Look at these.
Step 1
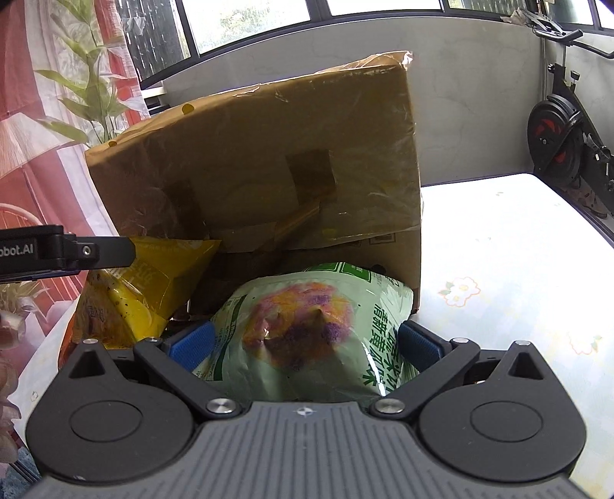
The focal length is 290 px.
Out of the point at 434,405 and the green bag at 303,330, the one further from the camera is the green bag at 303,330.
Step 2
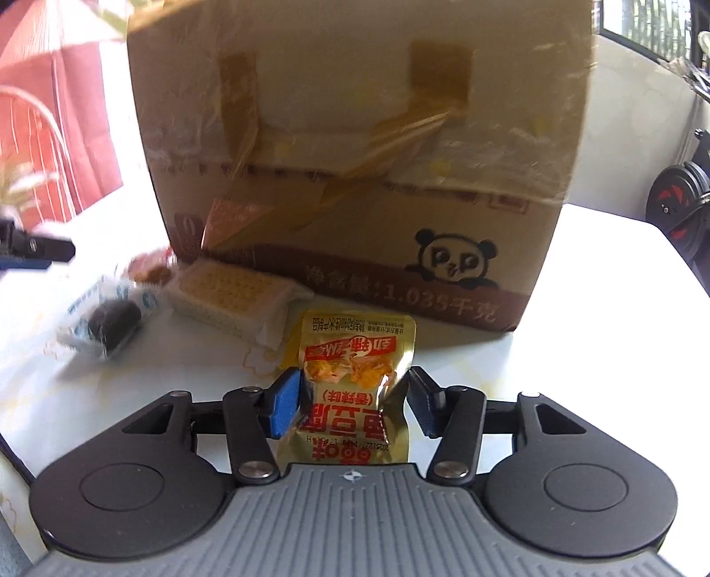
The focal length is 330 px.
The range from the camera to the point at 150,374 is 0.18 m.
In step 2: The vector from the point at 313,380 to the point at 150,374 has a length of 0.13 m.
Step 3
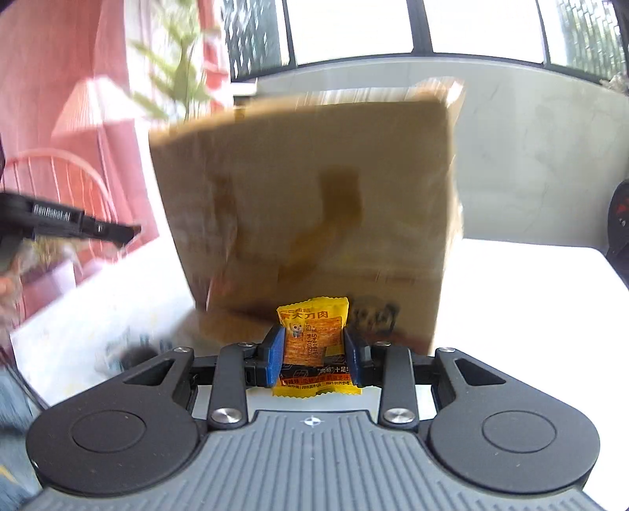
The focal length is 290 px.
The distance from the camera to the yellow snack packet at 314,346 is 0.13 m.
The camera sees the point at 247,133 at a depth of 0.20 m.
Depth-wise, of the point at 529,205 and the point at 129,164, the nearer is the point at 129,164.
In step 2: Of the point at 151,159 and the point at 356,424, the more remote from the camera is the point at 151,159.
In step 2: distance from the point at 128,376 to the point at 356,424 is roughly 0.16 m
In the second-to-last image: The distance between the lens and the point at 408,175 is 0.15 m.
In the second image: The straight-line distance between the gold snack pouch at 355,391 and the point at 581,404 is 0.14 m.
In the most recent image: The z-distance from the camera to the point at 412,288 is 0.20 m.
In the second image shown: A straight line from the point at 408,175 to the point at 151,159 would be 0.20 m long.
